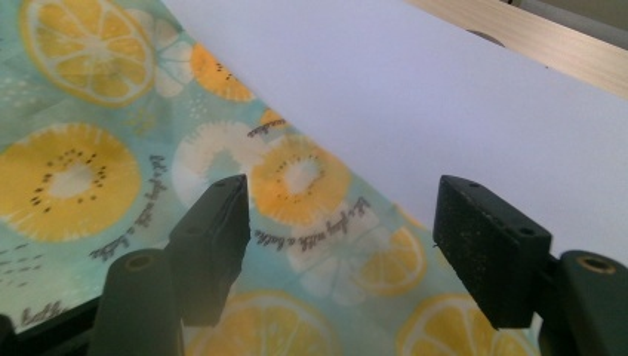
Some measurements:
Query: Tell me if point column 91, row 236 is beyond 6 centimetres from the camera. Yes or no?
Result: Yes.
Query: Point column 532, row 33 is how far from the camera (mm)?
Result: 267 millimetres.
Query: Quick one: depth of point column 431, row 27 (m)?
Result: 0.225 metres.
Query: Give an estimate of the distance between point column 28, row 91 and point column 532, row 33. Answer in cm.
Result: 33.7 centimetres.
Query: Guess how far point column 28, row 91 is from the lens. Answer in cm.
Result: 12.2 centimetres.
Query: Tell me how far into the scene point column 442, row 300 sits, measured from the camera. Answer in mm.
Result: 116 millimetres.
